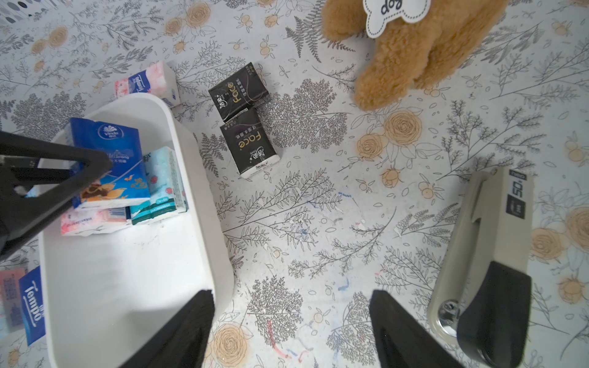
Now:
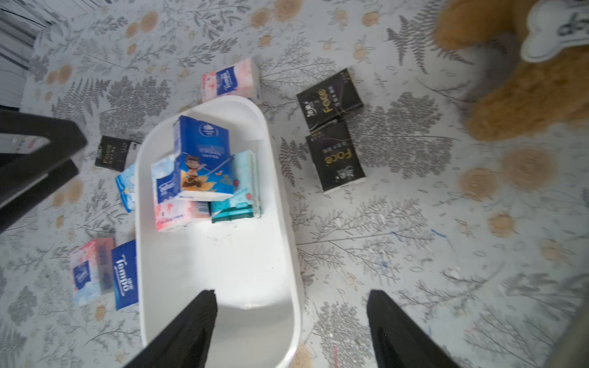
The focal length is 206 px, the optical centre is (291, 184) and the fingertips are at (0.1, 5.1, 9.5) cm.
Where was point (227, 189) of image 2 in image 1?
[141, 193]
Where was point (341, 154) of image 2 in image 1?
[252, 137]
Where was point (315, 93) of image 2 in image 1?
[224, 87]
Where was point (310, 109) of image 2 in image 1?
[221, 101]
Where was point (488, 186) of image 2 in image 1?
[377, 148]
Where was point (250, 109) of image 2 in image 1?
[156, 103]
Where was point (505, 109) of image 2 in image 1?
[372, 80]
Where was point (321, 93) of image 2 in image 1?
[230, 85]
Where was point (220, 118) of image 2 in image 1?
[128, 118]
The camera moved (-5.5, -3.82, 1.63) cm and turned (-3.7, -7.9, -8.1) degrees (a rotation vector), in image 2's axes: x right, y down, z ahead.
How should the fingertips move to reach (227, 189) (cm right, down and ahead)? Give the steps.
In image 1: (141, 193)
Lens distortion: small
Corrected for the turn = (141, 193) rotated by (3.7, 7.9, 8.1) degrees = (181, 162)
Parallax in x = 181 - 227 = -46 px
Pixels from centre = 181 - 291 = -110 px
Depth = (focal length * move right - pixels from centre * move ahead) / parallax = (206 * (-5.5) - (-110) * 1.63) / (-46) = (-1133 - (-179.3)) / (-46) = -953.7 / (-46) = 20.7 cm
Right of the camera = (x - centre x) * depth / focal length = (227 - 291) * 20.7 / 206 = -6.4 cm
Down from the camera = (y - centre y) * depth / focal length = (189 - 184) * 20.7 / 206 = 0.5 cm
From the fingertips = (right, down, depth) - fingertips = (-6.4, 0.5, 20.7) - (0.1, 5.1, 9.5) = (-6.5, -4.6, 11.2) cm
Is that point where the fingertips would close? no
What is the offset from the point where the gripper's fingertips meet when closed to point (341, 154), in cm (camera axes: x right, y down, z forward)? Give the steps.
In image 1: (252, 137)
Lens distortion: small
Corrected for the turn = (252, 137) rotated by (3.7, 7.9, 8.1) degrees = (288, 120)
Parallax in x = 288 - 341 = -53 px
Pixels from centre = 288 - 291 = -3 px
Depth = (focal length * move right - pixels from centre * move ahead) / parallax = (206 * (-5.5) - (-3) * 1.63) / (-53) = (-1133 - (-4.89)) / (-53) = -1128.11 / (-53) = 21.3 cm
Right of the camera ~ 5.2 cm
Down from the camera ~ -2.9 cm
From the fingertips = (right, down, depth) - fingertips = (5.2, -2.9, 21.3) - (0.1, 5.1, 9.5) = (5.1, -8.0, 11.8) cm
Is that point where the fingertips would close? no
